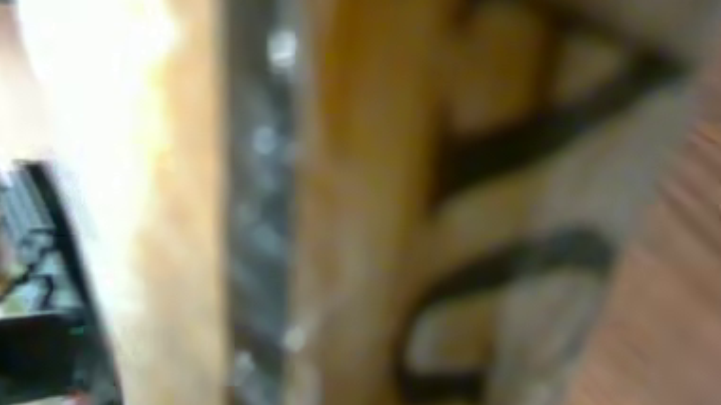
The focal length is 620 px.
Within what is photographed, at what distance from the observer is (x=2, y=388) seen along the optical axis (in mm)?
391

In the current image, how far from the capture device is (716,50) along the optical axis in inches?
10.06

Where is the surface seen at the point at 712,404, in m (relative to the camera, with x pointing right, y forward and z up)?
(0.133, 0.252, -0.076)

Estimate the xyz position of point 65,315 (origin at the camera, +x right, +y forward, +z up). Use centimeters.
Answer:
(-22.5, 44.8, -8.6)

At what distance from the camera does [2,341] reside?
1.286ft

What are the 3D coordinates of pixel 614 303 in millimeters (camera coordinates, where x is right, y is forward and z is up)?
(105, 272, -42)

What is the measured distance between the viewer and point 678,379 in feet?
0.848

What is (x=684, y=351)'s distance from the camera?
0.845ft

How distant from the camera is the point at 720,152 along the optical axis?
9.98 inches

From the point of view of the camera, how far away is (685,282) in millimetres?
258

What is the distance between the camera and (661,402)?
0.261 meters

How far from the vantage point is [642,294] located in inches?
10.49
